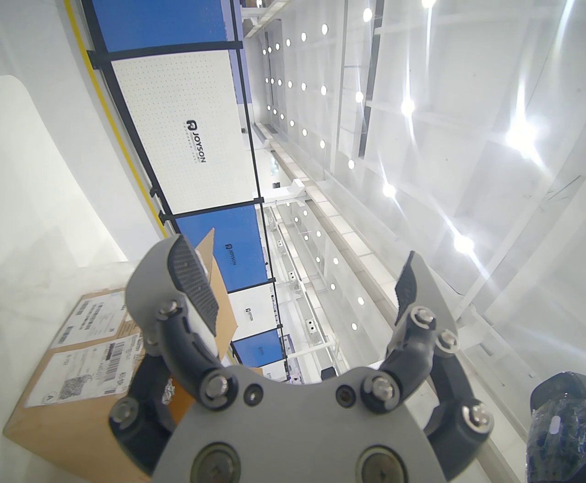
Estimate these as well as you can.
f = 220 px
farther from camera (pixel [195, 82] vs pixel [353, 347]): pixel [353, 347]
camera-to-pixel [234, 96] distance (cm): 199
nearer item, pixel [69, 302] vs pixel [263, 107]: pixel [69, 302]
